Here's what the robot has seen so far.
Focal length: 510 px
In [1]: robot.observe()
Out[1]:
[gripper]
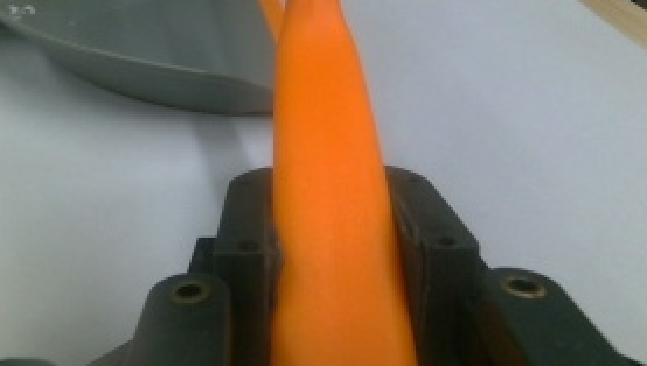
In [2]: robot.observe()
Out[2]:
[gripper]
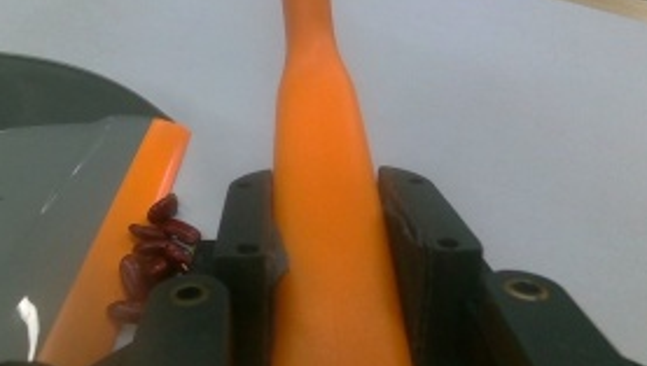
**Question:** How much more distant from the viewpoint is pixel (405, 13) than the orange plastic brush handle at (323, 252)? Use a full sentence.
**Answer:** How much farther pixel (405, 13) is than the orange plastic brush handle at (323, 252) from the camera: 9.4 inches.

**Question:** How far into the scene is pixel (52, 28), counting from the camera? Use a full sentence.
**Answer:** The distance from the camera to pixel (52, 28) comes out to 11.1 inches.

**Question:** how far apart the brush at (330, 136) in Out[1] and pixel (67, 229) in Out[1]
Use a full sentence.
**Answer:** In the real scene, the brush at (330, 136) in Out[1] and pixel (67, 229) in Out[1] are separated by 4.4 inches, point to point.

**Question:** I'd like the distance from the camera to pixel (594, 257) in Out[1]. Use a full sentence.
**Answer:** The distance from the camera to pixel (594, 257) in Out[1] is 7.5 inches.

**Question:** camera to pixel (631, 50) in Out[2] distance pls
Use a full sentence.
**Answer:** The distance from the camera to pixel (631, 50) in Out[2] comes out to 12.0 inches.

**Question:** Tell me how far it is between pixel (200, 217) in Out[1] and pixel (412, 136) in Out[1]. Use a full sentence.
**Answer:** The vector from pixel (200, 217) in Out[1] to pixel (412, 136) in Out[1] has a length of 4.0 inches.

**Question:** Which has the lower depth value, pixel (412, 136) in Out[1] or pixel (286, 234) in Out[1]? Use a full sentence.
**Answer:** Between pixel (412, 136) in Out[1] and pixel (286, 234) in Out[1], the one closer to the camera is pixel (286, 234) in Out[1].

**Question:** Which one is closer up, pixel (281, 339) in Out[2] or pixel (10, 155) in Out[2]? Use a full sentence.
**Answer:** Of pixel (281, 339) in Out[2] and pixel (10, 155) in Out[2], nearest the camera position is pixel (281, 339) in Out[2].

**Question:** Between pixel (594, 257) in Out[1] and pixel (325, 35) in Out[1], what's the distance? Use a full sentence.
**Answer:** A string stretched from pixel (594, 257) in Out[1] to pixel (325, 35) in Out[1] would measure 5.5 inches.

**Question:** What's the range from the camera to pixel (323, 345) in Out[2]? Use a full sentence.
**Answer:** Pixel (323, 345) in Out[2] has a depth from the camera of 2.9 inches.

